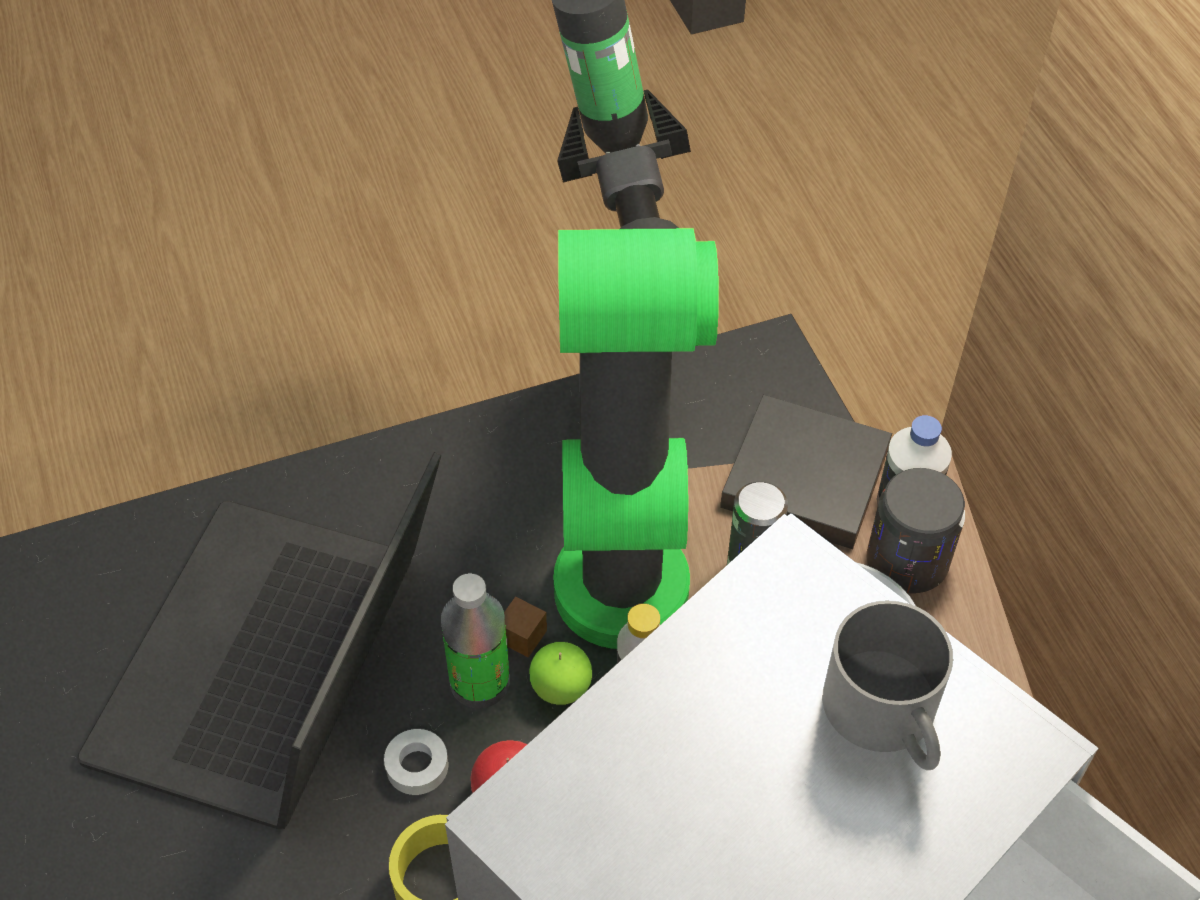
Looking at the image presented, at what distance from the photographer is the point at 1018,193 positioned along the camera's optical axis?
1.908 m

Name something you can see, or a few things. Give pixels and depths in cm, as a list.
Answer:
- mug (888, 669): 128.3 cm
- cube (524, 626): 164.6 cm

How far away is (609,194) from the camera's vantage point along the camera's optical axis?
1.752 metres

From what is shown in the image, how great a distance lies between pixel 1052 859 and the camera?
4.434 ft

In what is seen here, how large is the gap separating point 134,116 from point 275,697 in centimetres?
199.1

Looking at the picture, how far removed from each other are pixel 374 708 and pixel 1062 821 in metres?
0.677

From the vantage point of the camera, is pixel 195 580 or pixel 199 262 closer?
pixel 195 580

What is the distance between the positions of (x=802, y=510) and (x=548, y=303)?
4.367 feet

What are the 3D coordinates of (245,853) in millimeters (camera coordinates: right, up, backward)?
(-332, -378, -1540)

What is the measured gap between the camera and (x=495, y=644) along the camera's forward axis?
1.549 meters

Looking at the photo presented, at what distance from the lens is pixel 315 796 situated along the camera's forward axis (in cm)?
157.5

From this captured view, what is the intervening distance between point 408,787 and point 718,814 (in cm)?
44.5

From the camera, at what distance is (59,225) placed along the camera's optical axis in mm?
3103

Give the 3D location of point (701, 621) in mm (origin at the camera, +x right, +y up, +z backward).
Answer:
(81, -137, -1313)

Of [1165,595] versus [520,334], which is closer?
[1165,595]

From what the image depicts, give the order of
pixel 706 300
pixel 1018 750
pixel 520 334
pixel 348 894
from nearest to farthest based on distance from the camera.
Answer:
pixel 1018 750, pixel 348 894, pixel 706 300, pixel 520 334

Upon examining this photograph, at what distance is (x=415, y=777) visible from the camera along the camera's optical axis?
61.66 inches

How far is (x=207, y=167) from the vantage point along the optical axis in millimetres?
3198
